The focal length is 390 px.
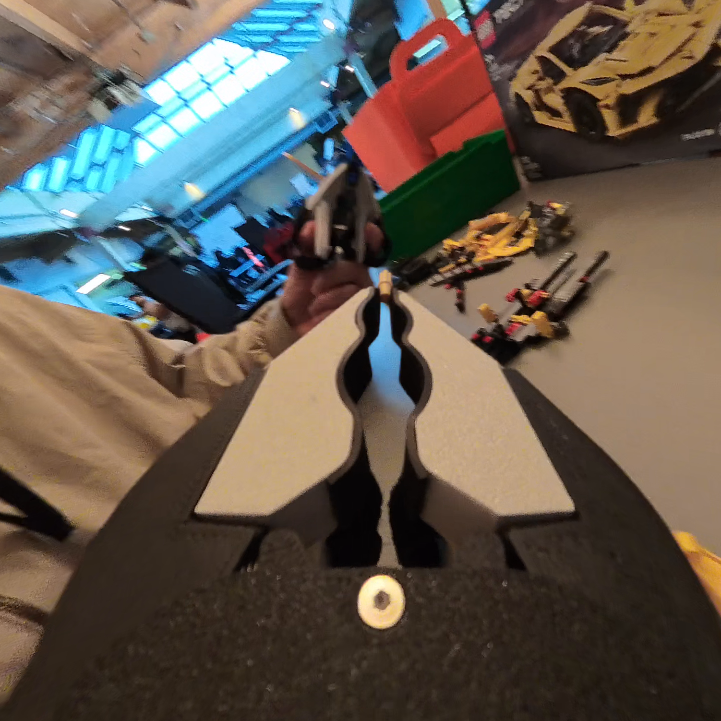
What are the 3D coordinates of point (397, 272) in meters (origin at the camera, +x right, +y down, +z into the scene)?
(0.063, -0.143, 0.605)

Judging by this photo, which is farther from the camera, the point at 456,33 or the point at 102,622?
the point at 456,33

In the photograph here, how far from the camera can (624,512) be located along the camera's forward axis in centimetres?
6.2

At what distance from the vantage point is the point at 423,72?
731mm

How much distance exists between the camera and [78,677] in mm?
52

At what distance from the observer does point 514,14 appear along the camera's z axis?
45.7 cm

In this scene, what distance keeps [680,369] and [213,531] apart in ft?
0.819

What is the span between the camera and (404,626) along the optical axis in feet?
0.163

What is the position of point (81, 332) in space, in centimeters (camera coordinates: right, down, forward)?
(-29.2, -3.3, 43.4)

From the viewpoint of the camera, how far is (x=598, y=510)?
0.206 ft

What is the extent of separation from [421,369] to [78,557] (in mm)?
334

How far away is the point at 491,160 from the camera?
0.606 meters

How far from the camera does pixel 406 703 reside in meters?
0.044

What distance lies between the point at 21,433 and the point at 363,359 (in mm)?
363

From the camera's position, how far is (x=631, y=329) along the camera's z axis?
24.9 centimetres

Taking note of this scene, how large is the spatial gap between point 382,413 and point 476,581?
30.3cm

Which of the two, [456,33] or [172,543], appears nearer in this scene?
[172,543]

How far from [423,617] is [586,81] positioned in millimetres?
591

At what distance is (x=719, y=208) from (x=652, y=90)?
179 mm

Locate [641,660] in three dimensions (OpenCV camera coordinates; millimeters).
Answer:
(33, 34, 45)
